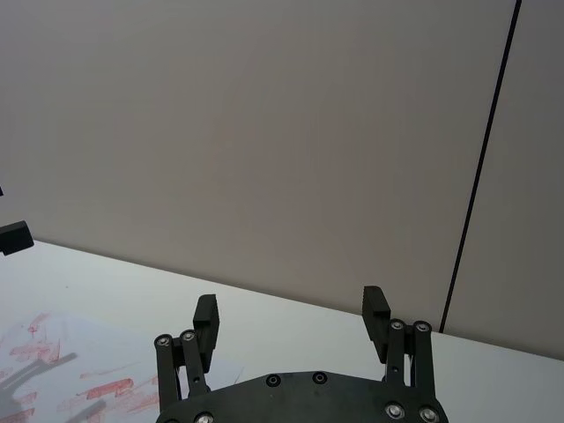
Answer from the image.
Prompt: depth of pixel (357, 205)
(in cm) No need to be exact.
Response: Approximately 44 cm.

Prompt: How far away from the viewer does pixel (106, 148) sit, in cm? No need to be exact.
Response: That's 53 cm.

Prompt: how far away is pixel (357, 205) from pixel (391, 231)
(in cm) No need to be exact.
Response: Around 5 cm, point to point.

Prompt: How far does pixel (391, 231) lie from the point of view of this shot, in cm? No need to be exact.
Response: Close to 44 cm.

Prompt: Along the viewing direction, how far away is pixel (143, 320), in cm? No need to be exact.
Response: The camera is 44 cm from pixel (143, 320).

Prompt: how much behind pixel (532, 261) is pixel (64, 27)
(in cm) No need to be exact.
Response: Close to 8 cm.

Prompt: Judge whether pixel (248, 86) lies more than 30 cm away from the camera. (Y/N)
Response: Y.

